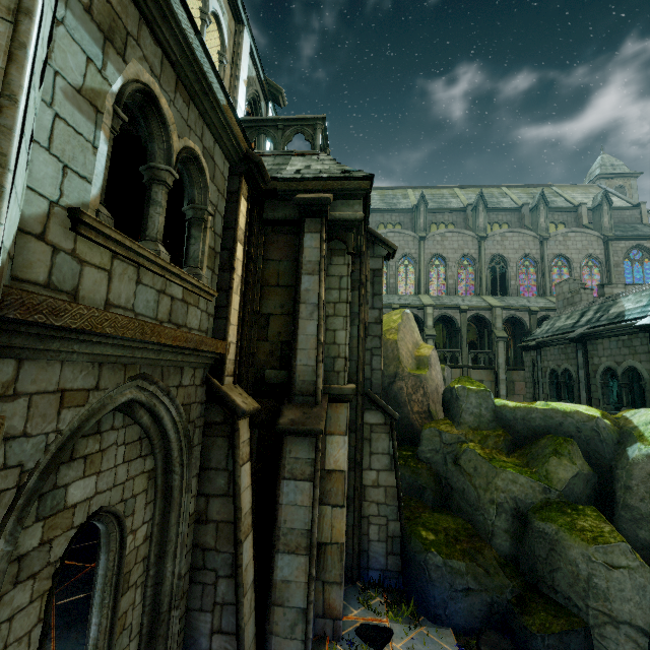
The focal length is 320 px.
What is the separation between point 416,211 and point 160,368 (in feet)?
115

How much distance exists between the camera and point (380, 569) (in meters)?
7.28

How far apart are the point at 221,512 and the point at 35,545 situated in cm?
243

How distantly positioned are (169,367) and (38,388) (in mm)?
1669

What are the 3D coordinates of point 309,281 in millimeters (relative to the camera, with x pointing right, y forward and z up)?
(-308, 6359, 845)

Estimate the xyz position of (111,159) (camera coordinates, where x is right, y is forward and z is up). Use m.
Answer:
(-4.86, 7.39, 3.75)

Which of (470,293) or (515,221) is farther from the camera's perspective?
(470,293)

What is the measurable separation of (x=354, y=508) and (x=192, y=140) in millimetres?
7702

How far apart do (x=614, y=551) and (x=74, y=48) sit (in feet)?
31.3

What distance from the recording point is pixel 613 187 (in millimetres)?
46500

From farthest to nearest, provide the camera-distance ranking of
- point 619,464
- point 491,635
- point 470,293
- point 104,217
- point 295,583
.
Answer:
point 470,293, point 619,464, point 491,635, point 295,583, point 104,217

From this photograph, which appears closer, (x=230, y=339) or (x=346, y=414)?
(x=230, y=339)

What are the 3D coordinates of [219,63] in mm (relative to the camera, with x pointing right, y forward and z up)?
(-2547, 7875, 6337)

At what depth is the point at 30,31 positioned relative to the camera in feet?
6.23

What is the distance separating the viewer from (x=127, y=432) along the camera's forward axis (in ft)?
12.3

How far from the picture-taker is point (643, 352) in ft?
38.6

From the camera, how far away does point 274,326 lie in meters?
6.57

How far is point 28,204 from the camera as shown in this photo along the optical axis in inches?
89.8

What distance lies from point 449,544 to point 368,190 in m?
7.48

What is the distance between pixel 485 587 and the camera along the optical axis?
6211 millimetres

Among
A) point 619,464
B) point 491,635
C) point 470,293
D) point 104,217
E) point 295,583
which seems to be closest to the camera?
point 104,217

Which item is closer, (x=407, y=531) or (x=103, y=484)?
(x=103, y=484)

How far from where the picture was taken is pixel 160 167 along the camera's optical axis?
393 cm
